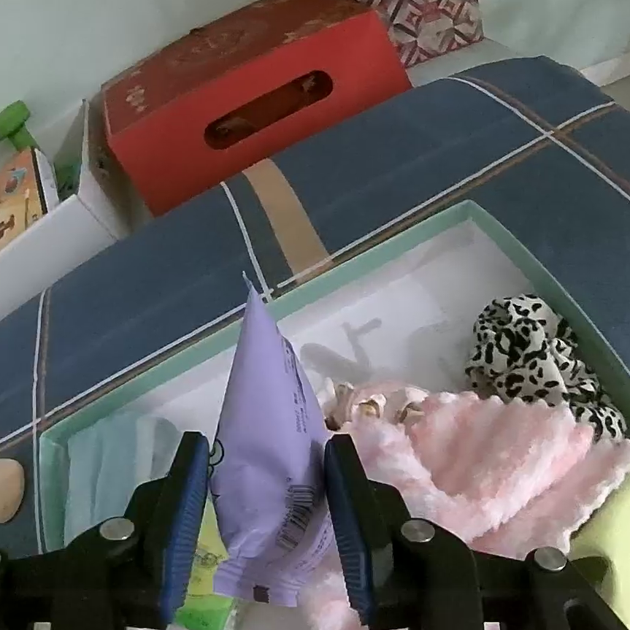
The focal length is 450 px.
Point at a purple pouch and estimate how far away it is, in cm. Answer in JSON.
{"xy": [269, 463], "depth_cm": 11.2}
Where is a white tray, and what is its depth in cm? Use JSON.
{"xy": [468, 230], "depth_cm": 23.1}
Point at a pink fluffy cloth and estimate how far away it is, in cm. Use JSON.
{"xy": [495, 455], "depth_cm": 13.0}
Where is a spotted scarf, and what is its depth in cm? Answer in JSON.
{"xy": [539, 360], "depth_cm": 15.5}
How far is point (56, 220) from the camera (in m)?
0.405
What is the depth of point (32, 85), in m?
0.547
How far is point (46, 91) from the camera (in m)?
0.562
